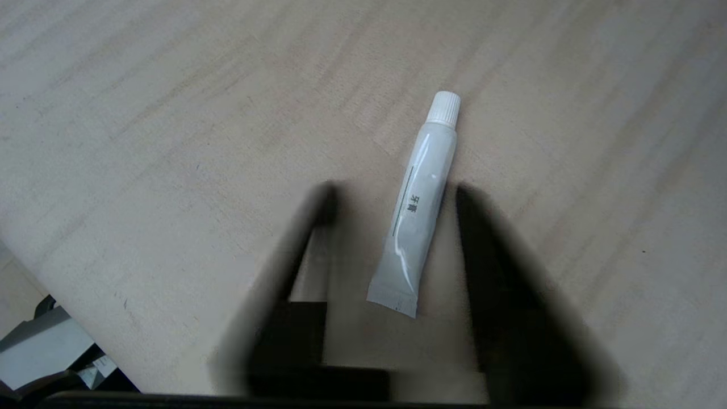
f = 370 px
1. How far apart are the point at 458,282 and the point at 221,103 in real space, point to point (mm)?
104
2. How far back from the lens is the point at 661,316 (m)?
0.117
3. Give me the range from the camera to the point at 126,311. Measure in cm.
12.3
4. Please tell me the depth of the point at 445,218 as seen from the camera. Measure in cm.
12.4
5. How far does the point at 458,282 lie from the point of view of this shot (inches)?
4.7
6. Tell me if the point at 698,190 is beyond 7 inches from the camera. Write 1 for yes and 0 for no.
0
